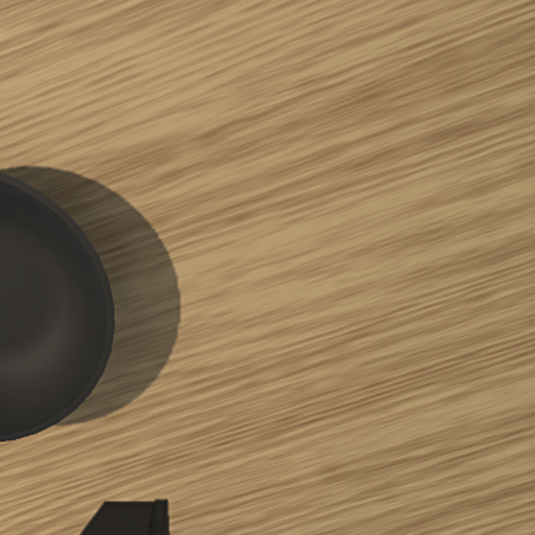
<question>Where's the point at (47, 47) relative to the claw, left or right? Answer in a sentence.</question>
<answer>For alignment with the point at (47, 47), the direction of travel is left.</answer>
<question>Where's the point at (151, 383) relative to the claw, left or right? Answer in a sentence.</question>
<answer>For alignment with the point at (151, 383), the direction of travel is left.</answer>
<question>Which one, up or down in the camera frame, makes the tool point straight at the point at (47, 47)? Answer in a sentence.</question>
<answer>To line up on the point at (47, 47), the camera view shows the gripper should go up.</answer>
<question>What is the fingertip distance to the point at (345, 501)? Answer in a sentence.</question>
<answer>The gap from the gripper tips to the point at (345, 501) is around 22.8 centimetres.</answer>
<question>Say the depth of the point at (47, 47). Answer in a sentence.</question>
<answer>The estimated depth of the point at (47, 47) from the camera is 24.6 centimetres.</answer>
<question>Distance from the jaw tips to the point at (151, 383) along the approach axis? Answer in a sentence.</question>
<answer>To be level with the point at (151, 383), the gripper must still advance 17.8 centimetres.</answer>
